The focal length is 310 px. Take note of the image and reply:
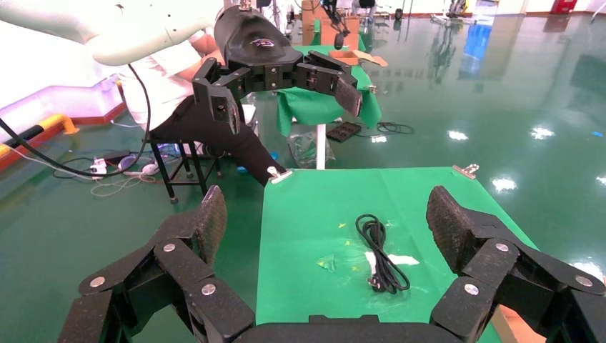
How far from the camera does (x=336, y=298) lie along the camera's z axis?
58.1cm

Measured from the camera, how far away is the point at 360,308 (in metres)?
0.56

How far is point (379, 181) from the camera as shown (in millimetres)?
887

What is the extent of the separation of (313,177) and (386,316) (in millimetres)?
452

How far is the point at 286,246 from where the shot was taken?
691 millimetres

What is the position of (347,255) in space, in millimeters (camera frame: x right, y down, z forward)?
(91, 172, 666)

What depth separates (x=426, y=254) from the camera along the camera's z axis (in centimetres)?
66.3

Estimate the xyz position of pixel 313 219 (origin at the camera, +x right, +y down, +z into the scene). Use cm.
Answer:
(2.0, 10.9, 76.2)

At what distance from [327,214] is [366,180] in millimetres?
187

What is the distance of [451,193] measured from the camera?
2.769 feet

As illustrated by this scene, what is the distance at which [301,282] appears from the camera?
61.1 cm

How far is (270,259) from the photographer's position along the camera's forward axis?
0.66m

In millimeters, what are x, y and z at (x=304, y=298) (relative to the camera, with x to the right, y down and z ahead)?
(-1, 231, 583)

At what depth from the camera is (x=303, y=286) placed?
0.60 m
